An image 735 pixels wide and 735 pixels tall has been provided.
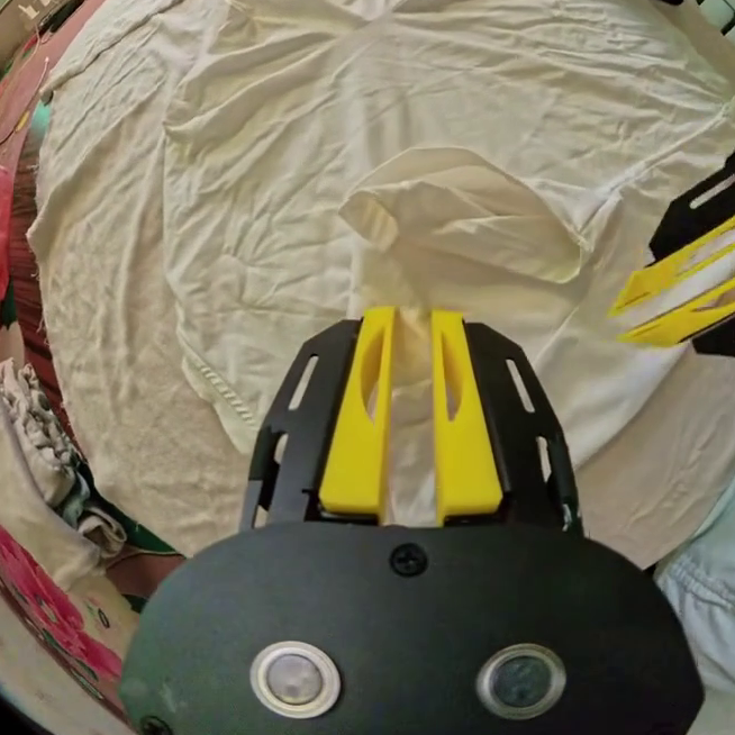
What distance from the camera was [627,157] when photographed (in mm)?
153

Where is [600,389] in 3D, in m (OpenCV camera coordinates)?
(0.152, 0.020, 0.172)

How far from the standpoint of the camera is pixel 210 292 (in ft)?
0.557

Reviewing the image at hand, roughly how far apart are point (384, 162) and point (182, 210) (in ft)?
0.439

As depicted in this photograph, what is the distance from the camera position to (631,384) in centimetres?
17.0

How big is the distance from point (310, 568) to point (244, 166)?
21.1cm

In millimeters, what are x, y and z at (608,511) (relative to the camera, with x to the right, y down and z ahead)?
(172, 117, 180)

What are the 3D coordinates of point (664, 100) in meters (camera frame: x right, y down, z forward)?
(0.288, -0.254, 0.139)

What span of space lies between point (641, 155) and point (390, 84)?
21.2cm

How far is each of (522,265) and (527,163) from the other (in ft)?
0.243

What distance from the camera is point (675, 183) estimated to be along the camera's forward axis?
0.490ft

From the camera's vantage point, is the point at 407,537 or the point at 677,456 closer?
the point at 407,537

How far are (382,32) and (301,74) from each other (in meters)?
0.078

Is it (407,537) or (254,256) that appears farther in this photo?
(254,256)

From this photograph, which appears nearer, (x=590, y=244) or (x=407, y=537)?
(x=407, y=537)

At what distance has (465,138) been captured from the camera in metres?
0.162

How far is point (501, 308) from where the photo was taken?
0.176 m

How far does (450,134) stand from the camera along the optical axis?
0.163 metres

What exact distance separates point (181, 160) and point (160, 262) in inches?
2.87

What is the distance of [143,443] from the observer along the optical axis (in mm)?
194

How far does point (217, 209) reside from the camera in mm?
172
